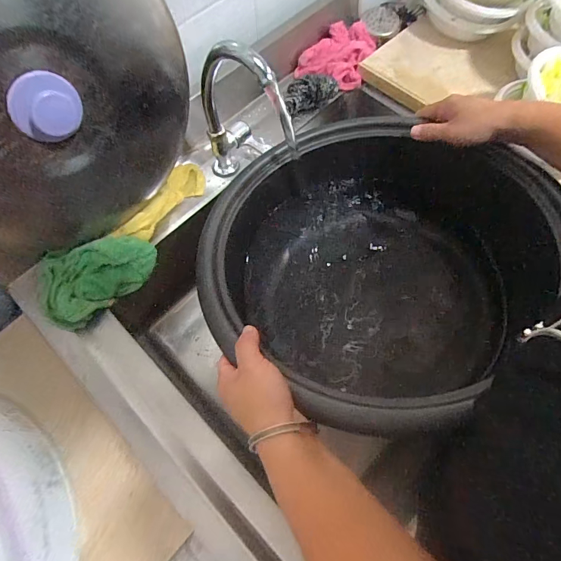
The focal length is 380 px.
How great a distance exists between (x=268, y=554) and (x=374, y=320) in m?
0.29

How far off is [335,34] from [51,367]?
25.23 inches

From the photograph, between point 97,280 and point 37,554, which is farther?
point 97,280

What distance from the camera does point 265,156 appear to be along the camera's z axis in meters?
0.47

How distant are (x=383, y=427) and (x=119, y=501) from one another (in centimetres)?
29.1

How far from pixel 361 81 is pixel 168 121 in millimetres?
317

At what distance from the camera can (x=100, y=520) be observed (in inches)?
15.31

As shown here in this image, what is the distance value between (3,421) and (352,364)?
0.38 metres

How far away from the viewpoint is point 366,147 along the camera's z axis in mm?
491

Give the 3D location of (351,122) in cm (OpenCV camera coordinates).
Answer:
(8.8, -19.7, 47.7)

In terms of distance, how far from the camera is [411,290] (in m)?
0.51

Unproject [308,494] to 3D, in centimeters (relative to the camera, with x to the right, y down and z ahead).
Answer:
(1.8, 13.9, 24.7)

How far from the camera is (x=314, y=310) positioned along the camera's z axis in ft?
1.71

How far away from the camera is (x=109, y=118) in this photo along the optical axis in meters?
0.41

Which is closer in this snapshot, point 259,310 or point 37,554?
point 37,554

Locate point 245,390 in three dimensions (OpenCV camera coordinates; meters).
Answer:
(-0.027, 0.085, 0.293)

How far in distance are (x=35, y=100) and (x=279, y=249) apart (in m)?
0.31

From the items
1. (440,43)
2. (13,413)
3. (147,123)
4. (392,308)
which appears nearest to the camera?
(13,413)

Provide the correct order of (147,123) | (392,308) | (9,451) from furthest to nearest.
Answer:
(392,308) → (147,123) → (9,451)

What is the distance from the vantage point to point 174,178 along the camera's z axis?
523 mm

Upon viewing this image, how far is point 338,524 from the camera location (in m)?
0.24

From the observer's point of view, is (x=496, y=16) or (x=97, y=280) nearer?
(x=97, y=280)

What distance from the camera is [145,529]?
388 mm
